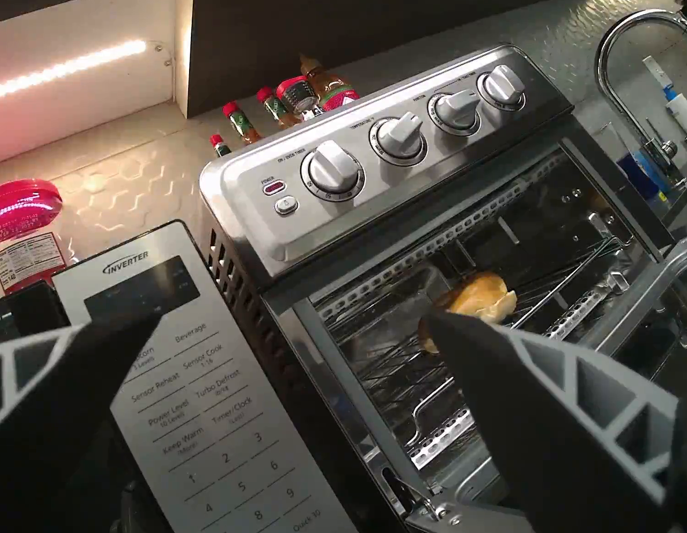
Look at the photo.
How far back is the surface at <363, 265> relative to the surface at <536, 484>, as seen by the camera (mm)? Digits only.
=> 265
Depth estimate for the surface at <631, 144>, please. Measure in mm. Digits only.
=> 1031
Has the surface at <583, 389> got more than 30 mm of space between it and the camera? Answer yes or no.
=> yes
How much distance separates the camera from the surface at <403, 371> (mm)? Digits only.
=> 351
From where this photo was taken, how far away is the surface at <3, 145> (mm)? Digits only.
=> 566
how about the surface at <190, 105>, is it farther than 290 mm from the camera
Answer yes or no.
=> yes
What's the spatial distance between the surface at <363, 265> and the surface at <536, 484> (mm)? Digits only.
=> 268
